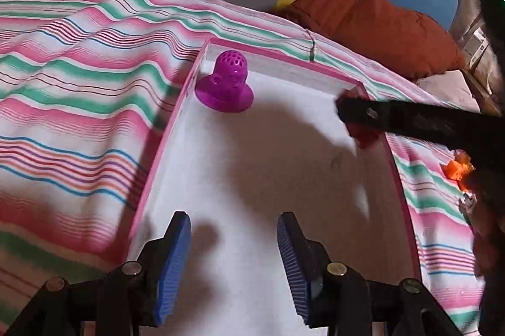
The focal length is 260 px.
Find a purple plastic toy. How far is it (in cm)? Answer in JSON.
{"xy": [223, 91], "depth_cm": 23.3}
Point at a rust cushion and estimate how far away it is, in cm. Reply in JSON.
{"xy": [347, 8], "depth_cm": 48.1}
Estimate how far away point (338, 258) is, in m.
0.168
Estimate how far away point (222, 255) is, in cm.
15.4
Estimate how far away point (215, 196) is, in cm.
17.9
